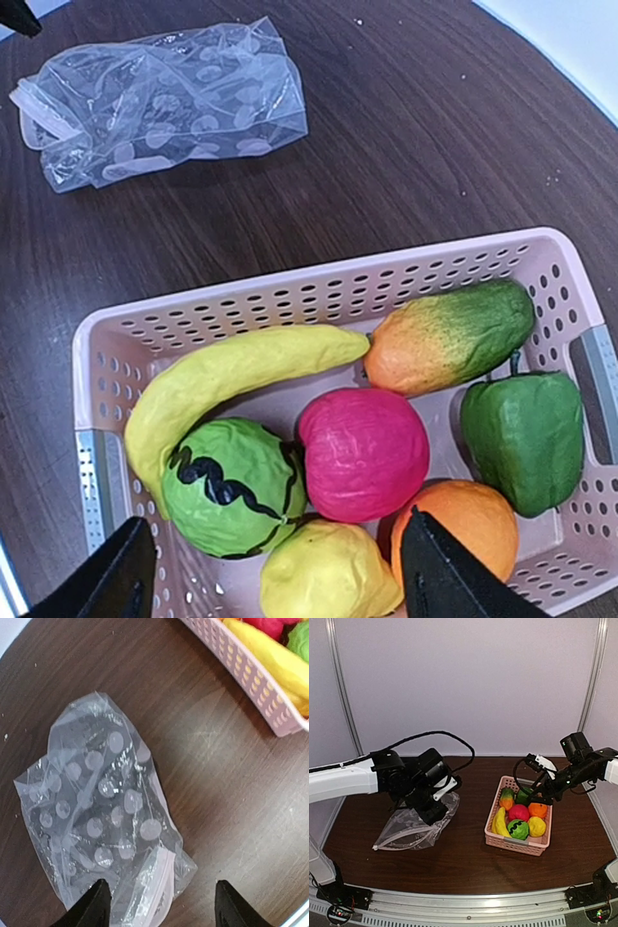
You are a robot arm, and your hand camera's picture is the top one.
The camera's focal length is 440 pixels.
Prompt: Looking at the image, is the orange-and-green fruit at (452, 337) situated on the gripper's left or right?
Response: Right.

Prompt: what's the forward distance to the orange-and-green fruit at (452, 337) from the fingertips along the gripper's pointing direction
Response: About 143 millimetres.

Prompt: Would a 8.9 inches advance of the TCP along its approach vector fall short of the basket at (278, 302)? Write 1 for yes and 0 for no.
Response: 0

